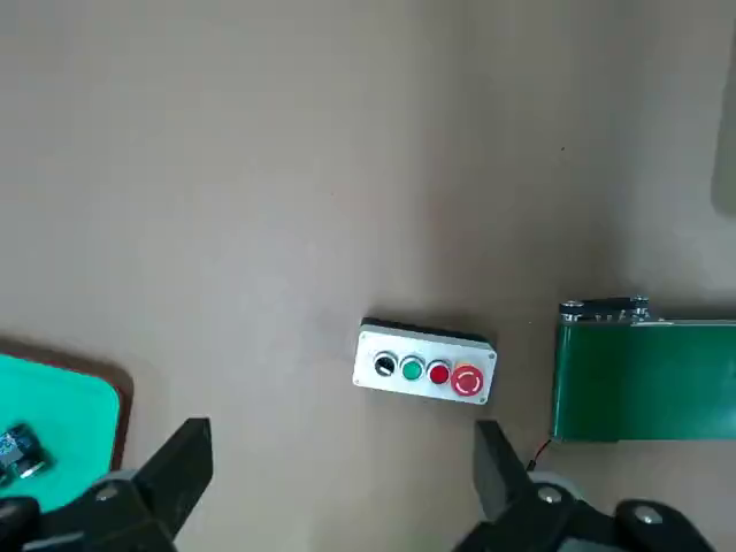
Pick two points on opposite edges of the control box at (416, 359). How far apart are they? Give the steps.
Actual size ≈ 16.7 cm
Endpoints: (357, 350), (492, 372)
Size in pixels = √((492 - 357)² + (372 - 350)²) = 137 px
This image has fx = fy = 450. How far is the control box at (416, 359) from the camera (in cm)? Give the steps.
Distance = focal length · actual size / size in pixels = 450 · 16.7 / 137 = 54.9 cm
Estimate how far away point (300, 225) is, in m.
0.584
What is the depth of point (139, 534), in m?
0.080
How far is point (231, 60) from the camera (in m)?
0.549
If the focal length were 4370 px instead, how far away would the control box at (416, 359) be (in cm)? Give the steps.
Distance = focal length · actual size / size in pixels = 4370 · 16.7 / 137 = 532.7 cm
